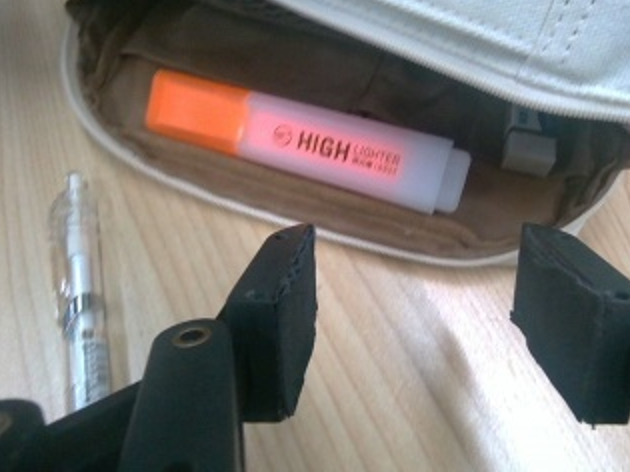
Prompt: Can I get the width of the orange highlighter? Give it in millimeters. Just the number.
Response: 24

